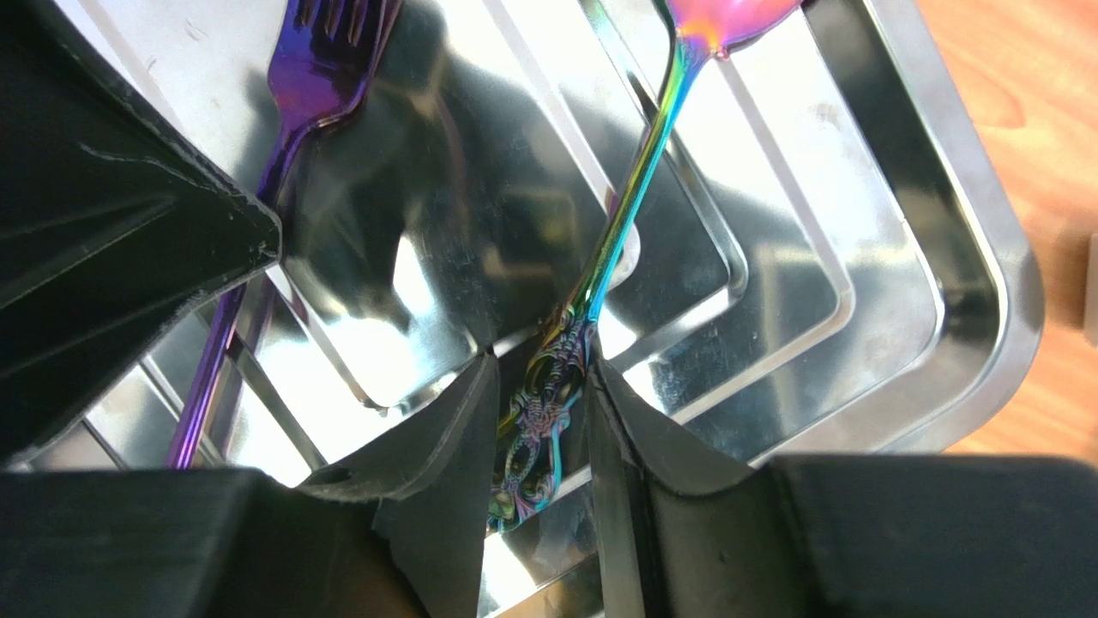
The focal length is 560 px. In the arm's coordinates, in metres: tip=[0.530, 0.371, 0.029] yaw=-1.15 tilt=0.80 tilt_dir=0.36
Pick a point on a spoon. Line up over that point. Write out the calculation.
Spoon: pixel (539, 400)
Spot straight below the gripper: (539, 370)
Error right in the image ≈ -0.001 m
Error up in the image ≈ -0.009 m
Image right, in the arm's axes = (cos(yaw), sin(yaw)) = (cos(-1.15), sin(-1.15)) = (0.408, -0.913)
Image up, in the arm's axes = (-sin(yaw), cos(yaw)) = (0.913, 0.408)
Move = error right · image right + error up · image up = -0.001 · (0.408, -0.913) + (-0.009) · (0.913, 0.408) = (-0.009, -0.003) m
Target = tip + move = (0.530, 0.371) + (-0.009, -0.003) = (0.521, 0.368) m
Length of the move = √((-0.009)² + (-0.003)²) = 0.009 m
Lined up already (within 0.02 m)? 0.009 < 0.02, so yes
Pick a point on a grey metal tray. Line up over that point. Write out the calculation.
Grey metal tray: pixel (821, 324)
Spot straight below the gripper: (539, 370)
Error right in the image ≈ 0.079 m
Error up in the image ≈ 0.011 m
Image right, in the arm's axes = (cos(yaw), sin(yaw)) = (cos(-1.15), sin(-1.15)) = (0.408, -0.913)
Image up, in the arm's axes = (-sin(yaw), cos(yaw)) = (0.913, 0.408)
Move = error right · image right + error up · image up = 0.079 · (0.408, -0.913) + 0.011 · (0.913, 0.408) = (0.042, -0.068) m
Target = tip + move = (0.530, 0.371) + (0.042, -0.068) = (0.572, 0.303) m
Length of the move = √(0.042² + (-0.068)²) = 0.080 m
Lined up already (within 0.02 m)? 0.080 ≥ 0.02, so no
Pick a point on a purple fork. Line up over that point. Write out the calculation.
Purple fork: pixel (333, 35)
Spot straight below the gripper: (539, 370)
Error right in the image ≈ -0.052 m
Error up in the image ≈ 0.086 m
Image right, in the arm's axes = (cos(yaw), sin(yaw)) = (cos(-1.15), sin(-1.15)) = (0.408, -0.913)
Image up, in the arm's axes = (-sin(yaw), cos(yaw)) = (0.913, 0.408)
Move = error right · image right + error up · image up = -0.052 · (0.408, -0.913) + 0.086 · (0.913, 0.408) = (0.057, 0.083) m
Target = tip + move = (0.530, 0.371) + (0.057, 0.083) = (0.587, 0.454) m
Length of the move = √(0.057² + 0.083²) = 0.101 m
Lined up already (within 0.02 m)? 0.101 ≥ 0.02, so no
